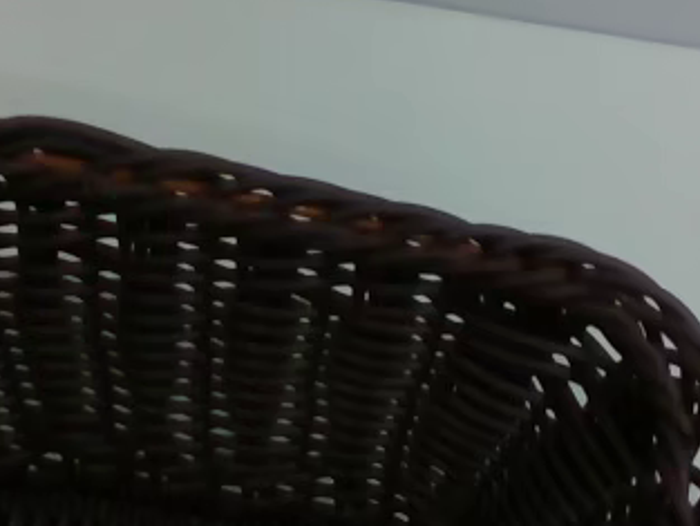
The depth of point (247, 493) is 0.324 meters.
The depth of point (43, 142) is 0.268 meters.
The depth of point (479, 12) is 0.449 meters.
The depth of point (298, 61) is 0.434 meters.
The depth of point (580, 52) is 0.442 meters.
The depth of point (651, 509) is 0.244 meters.
